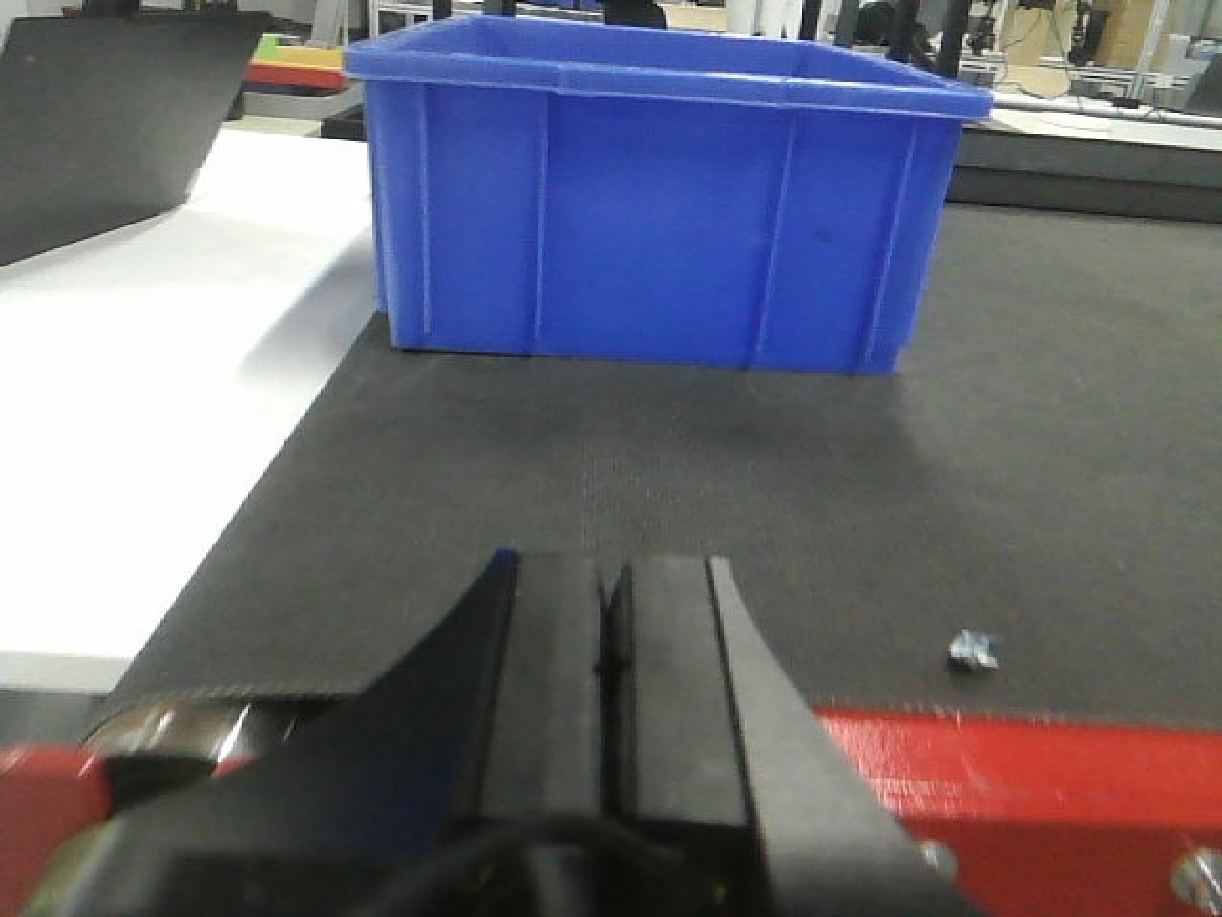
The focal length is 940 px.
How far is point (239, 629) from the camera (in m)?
0.337
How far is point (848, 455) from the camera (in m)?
0.491
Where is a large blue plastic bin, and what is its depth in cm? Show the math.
Pixel: (596, 190)
Endpoints: (372, 178), (940, 209)
Apparent span = √((940 - 372)² + (209 - 178)²) = 569 px
Real span ≈ 32.8 cm
Distance from the camera = focal length × real span / apparent span = 940 × 32.8 / 569 = 54.2 cm
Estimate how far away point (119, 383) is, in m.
0.566
